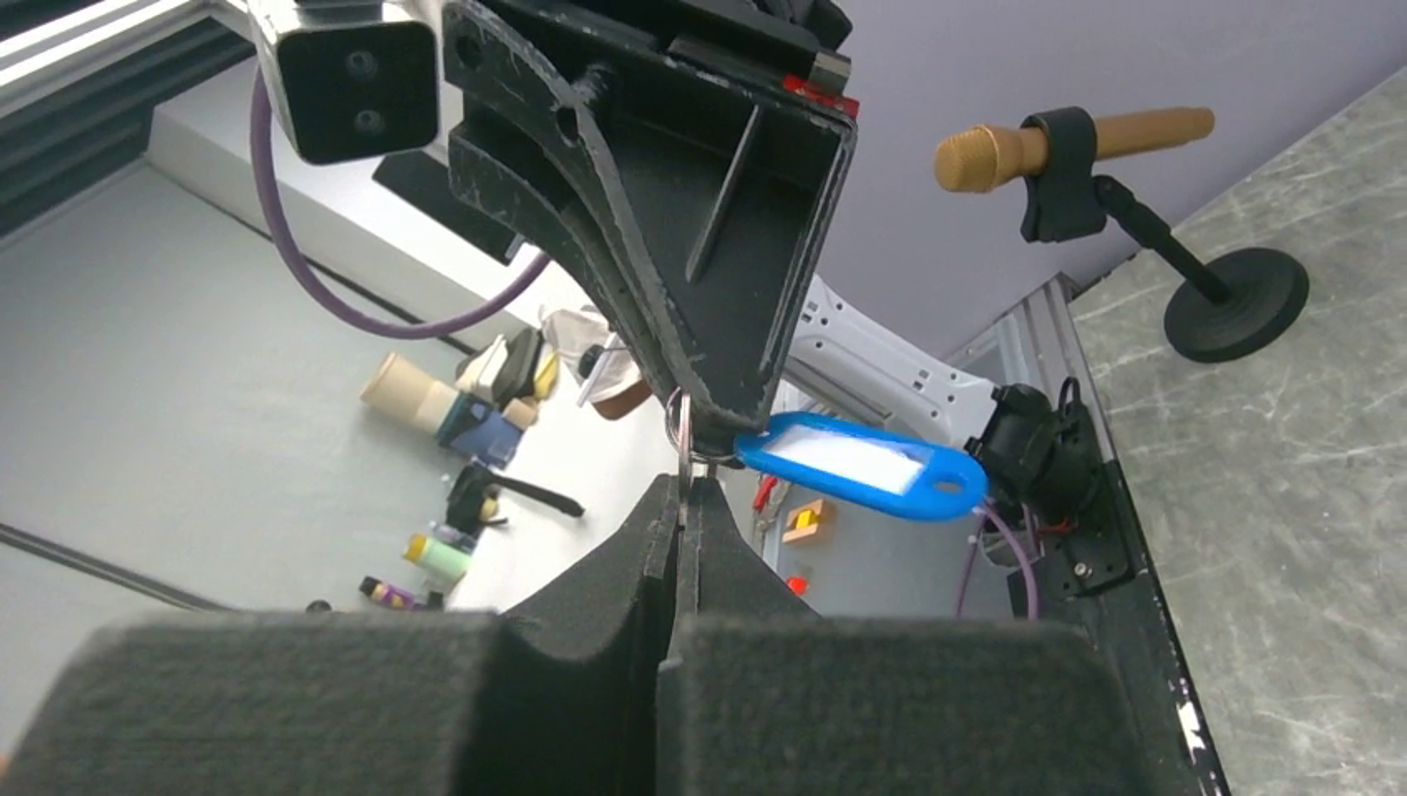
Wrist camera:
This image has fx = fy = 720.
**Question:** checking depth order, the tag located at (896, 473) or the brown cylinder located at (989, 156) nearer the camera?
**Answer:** the tag

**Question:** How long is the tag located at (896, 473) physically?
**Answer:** 4.5 centimeters

